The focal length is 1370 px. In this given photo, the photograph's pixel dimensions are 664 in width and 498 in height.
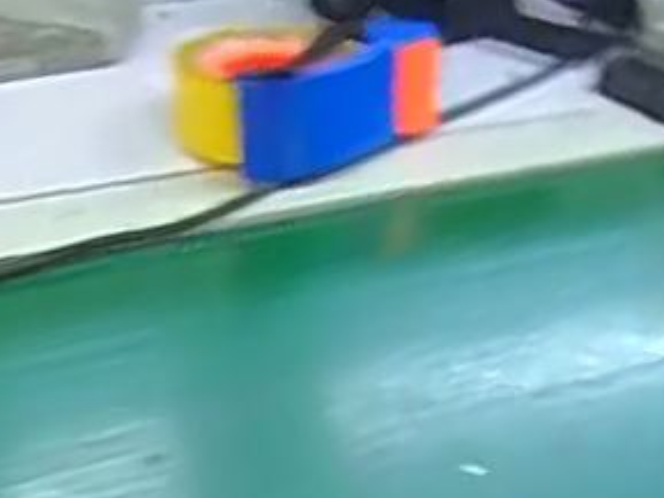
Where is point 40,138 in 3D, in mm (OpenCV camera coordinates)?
(-172, -65, 799)

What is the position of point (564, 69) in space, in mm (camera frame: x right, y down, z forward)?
(157, -122, 931)

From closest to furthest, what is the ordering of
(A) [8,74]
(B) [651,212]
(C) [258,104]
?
(C) [258,104], (A) [8,74], (B) [651,212]

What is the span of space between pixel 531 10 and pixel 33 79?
388mm

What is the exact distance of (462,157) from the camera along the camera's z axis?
2.682 feet

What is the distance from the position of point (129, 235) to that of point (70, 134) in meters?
0.11

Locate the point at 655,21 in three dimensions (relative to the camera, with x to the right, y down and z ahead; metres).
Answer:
(0.227, -0.159, 0.962)

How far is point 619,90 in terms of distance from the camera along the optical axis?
905 mm

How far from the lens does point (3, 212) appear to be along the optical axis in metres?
0.71

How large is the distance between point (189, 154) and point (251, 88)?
69mm

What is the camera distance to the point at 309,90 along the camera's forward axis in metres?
0.77

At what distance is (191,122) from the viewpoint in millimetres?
802

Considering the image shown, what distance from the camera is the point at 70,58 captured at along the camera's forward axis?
85.8 cm

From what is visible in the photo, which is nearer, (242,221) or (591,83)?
(242,221)

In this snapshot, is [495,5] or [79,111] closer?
[79,111]

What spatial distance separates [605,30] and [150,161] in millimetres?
397

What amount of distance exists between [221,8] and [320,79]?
0.26 m

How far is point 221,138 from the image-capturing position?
79.7cm

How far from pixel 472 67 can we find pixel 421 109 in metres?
0.13

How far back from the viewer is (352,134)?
0.80 metres

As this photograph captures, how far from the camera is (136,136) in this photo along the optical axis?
0.80 metres

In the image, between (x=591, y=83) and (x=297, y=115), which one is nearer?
(x=297, y=115)

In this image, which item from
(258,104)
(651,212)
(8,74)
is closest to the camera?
(258,104)
